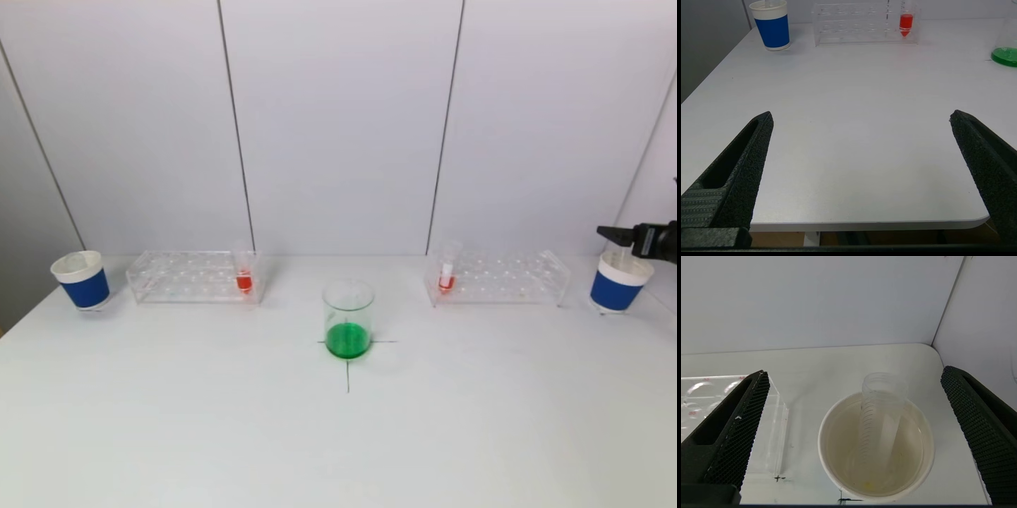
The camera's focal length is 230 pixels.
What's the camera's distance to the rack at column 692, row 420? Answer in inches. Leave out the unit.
7.7
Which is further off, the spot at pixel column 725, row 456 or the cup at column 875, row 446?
cup at column 875, row 446
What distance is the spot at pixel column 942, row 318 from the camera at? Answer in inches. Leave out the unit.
11.6
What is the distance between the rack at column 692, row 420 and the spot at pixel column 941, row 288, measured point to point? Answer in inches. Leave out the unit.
11.3
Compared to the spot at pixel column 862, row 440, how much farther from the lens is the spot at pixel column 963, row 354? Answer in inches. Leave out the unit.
2.7
